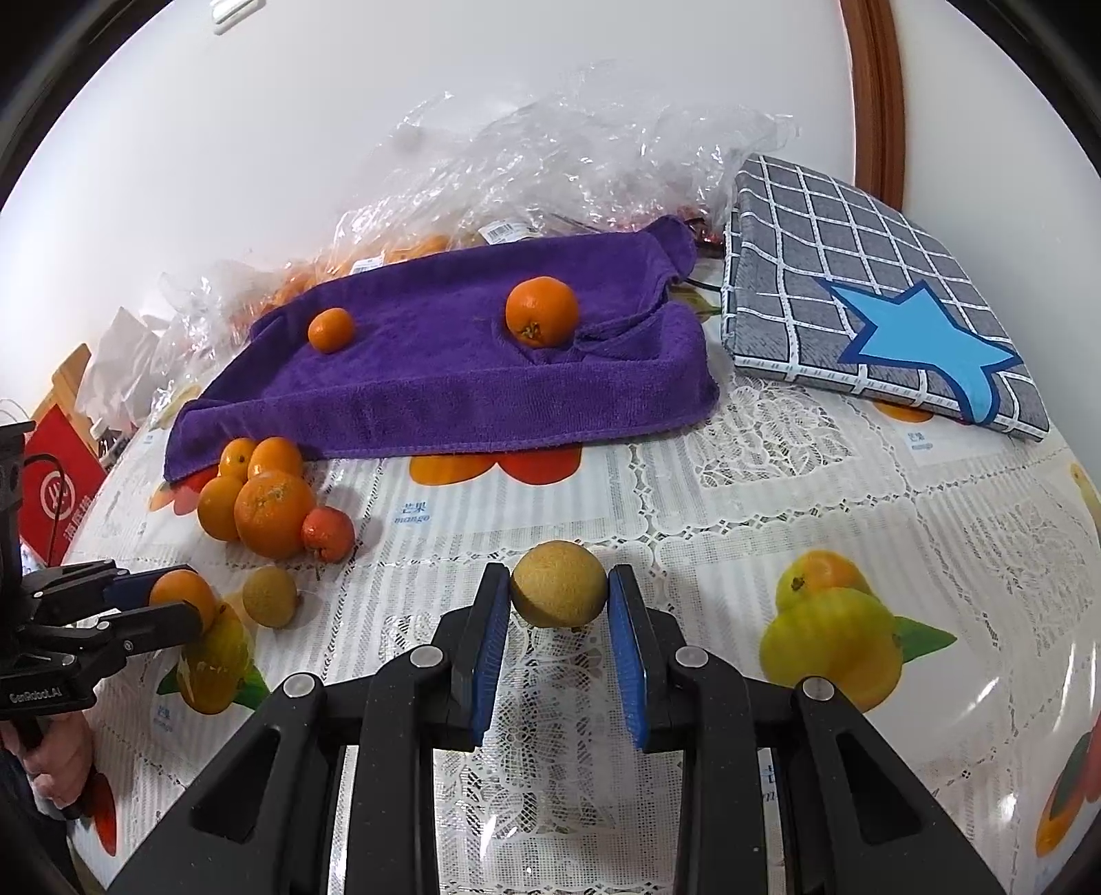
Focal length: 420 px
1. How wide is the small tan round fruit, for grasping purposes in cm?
2.6 centimetres.
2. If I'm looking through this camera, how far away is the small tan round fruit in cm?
11.0 centimetres.
